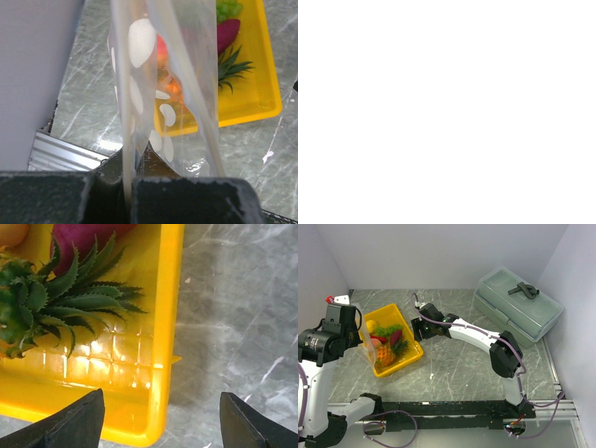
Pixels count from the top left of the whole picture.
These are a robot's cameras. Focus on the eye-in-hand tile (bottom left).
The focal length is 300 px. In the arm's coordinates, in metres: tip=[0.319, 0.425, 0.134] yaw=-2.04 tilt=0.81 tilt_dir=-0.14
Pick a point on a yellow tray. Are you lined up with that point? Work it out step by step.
Yellow tray: pixel (47, 396)
Spot straight below the gripper: (213, 365)
Offset right in the image ≈ -0.150 m
Offset up in the image ≈ -0.030 m
Image right, in the arm's axes = (cos(yaw), sin(yaw)) = (cos(-2.04), sin(-2.04)) = (-0.452, -0.892)
Image up, in the arm's axes = (-sin(yaw), cos(yaw)) = (0.892, -0.452)
Move = offset right · image right + offset up · image up = -0.150 · (-0.452, -0.892) + (-0.030) · (0.892, -0.452) = (0.041, 0.147) m
Goal = tip + move = (0.319, 0.425) + (0.041, 0.147) = (0.360, 0.572) m
Distance to move = √(0.041² + 0.147²) = 0.153 m
Lined up (within 0.02 m)? 0.153 ≥ 0.02, so no
